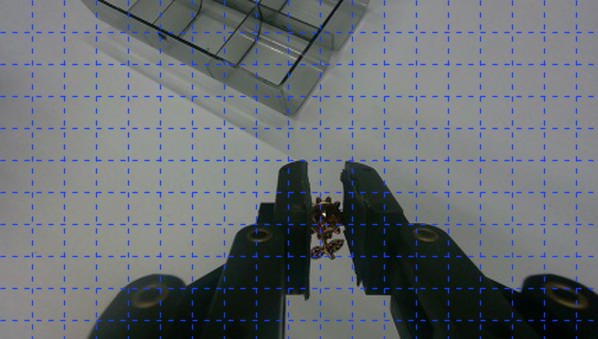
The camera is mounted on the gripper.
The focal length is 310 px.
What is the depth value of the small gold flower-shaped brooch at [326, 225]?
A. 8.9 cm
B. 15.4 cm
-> A
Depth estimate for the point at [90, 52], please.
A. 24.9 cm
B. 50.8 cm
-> A
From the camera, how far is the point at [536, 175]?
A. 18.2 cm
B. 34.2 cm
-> A
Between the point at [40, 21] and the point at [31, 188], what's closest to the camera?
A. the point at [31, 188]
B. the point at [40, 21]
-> A
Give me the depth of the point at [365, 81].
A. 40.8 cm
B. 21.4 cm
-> B
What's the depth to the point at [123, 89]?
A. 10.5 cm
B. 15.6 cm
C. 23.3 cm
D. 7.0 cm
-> C
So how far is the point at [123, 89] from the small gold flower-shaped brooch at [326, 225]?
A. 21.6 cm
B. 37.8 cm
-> A
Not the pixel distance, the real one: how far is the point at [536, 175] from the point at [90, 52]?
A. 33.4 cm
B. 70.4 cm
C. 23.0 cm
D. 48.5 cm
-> A
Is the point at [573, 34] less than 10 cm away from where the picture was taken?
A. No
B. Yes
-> A
